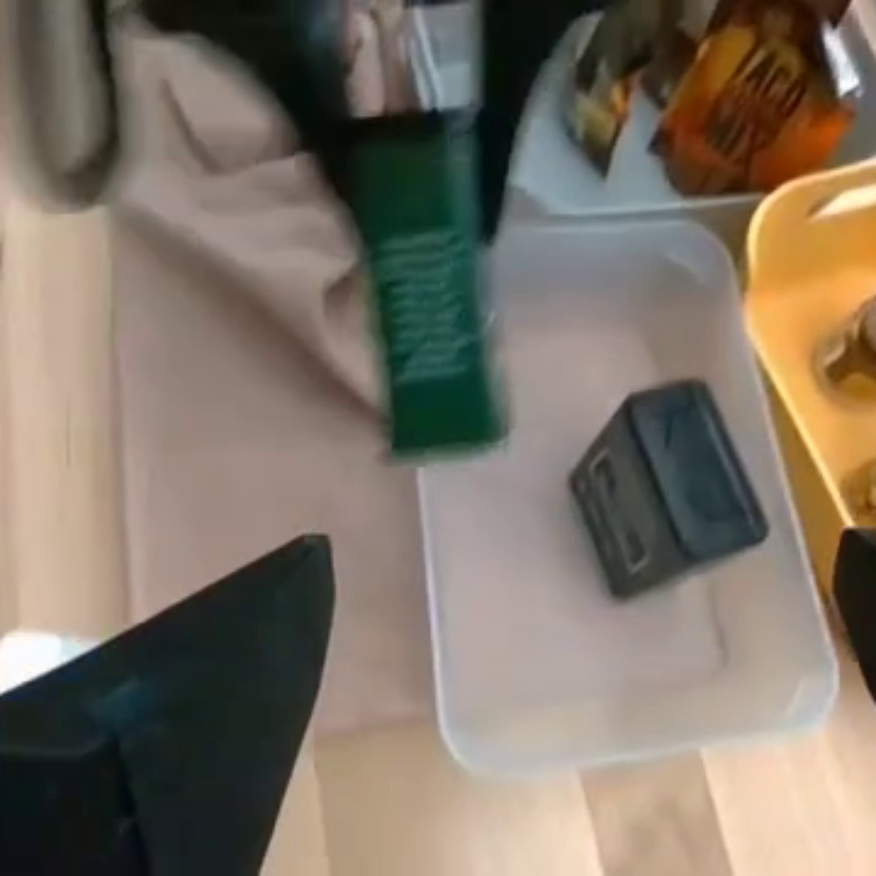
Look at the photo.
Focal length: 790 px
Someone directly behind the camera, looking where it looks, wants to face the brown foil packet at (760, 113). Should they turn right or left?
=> right
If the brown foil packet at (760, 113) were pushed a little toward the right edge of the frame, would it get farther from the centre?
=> yes
